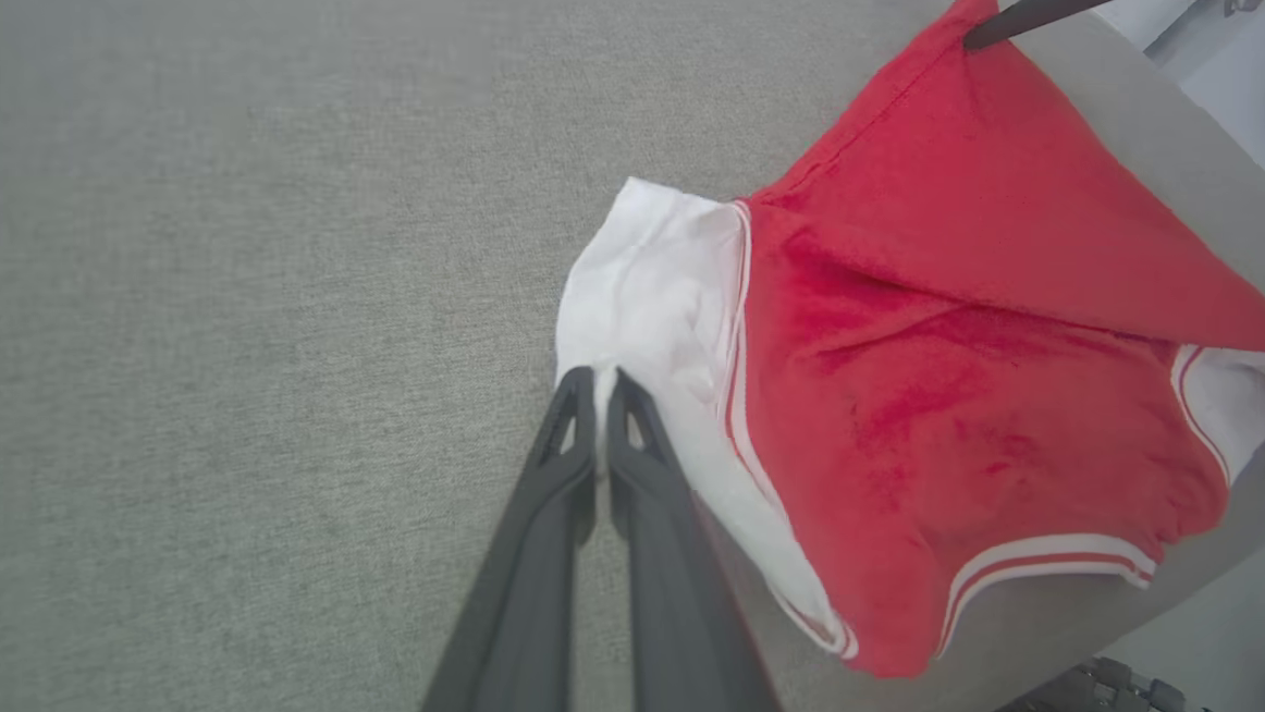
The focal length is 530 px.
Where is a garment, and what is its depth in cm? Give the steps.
Location: (966, 368)
Edge pixels: (777, 182), (1146, 585)
Size in pixels = √((1146 − 777)² + (585 − 182)²) = 546 px
True size ≈ 24.7 cm
Distance = focal length × true size / size in pixels = 530 × 24.7 / 546 = 24.0 cm
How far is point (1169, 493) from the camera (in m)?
0.24
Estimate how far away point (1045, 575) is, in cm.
22.3
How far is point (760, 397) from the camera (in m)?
0.21
